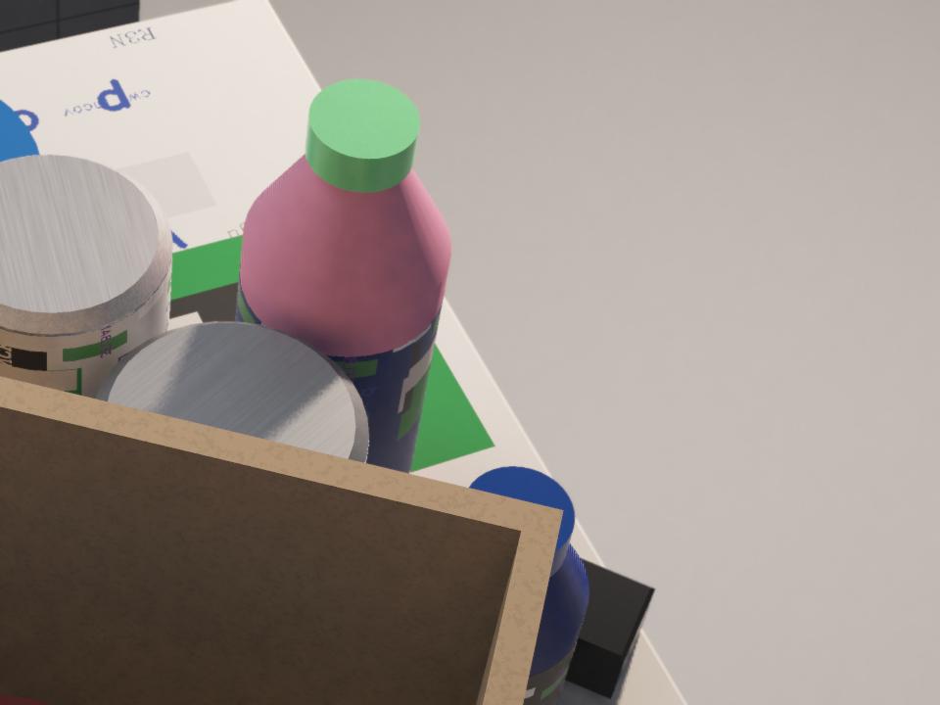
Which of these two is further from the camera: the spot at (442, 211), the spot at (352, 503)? spot at (442, 211)
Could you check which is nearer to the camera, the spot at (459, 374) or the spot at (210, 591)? spot at (210, 591)
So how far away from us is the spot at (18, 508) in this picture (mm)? 554
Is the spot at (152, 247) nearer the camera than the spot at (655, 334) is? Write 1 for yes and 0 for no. 1
